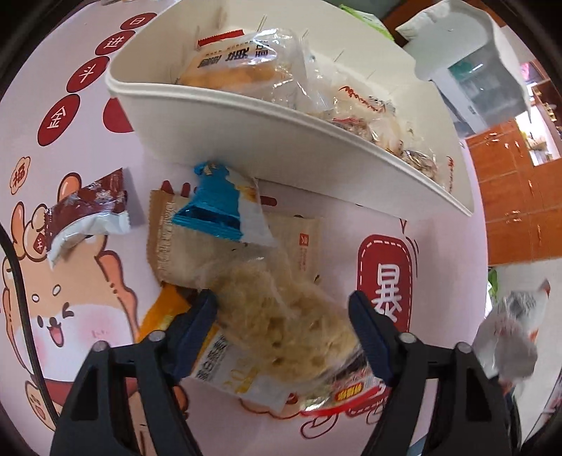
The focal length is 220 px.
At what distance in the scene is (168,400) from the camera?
0.042 metres

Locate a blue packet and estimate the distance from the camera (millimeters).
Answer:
(218, 210), 101 millimeters

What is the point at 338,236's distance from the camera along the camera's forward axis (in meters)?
0.184

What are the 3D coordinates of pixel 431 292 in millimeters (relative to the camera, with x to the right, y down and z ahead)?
(206, 75, 234)

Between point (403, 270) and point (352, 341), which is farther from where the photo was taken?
point (403, 270)

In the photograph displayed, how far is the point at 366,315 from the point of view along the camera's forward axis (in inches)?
3.43

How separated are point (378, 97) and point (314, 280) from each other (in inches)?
11.32

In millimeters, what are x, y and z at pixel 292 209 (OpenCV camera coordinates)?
(10, -23, 171)

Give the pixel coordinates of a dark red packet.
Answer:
(88, 207)

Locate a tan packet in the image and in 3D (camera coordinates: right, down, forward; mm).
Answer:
(169,239), at (-68, 1, 122)

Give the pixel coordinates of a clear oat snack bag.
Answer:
(281, 323)

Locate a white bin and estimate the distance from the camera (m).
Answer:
[267,140], 0.103 m

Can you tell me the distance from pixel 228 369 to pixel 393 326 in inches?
4.02

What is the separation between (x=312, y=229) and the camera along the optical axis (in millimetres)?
164

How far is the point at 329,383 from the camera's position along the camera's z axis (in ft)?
0.436

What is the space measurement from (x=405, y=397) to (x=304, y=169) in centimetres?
13.2

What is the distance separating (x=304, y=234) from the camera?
158 millimetres

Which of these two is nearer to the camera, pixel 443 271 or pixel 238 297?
pixel 238 297

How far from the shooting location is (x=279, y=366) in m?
0.108

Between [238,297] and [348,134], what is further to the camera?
[238,297]

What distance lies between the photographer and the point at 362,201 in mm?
181

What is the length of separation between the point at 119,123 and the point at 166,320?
0.160m
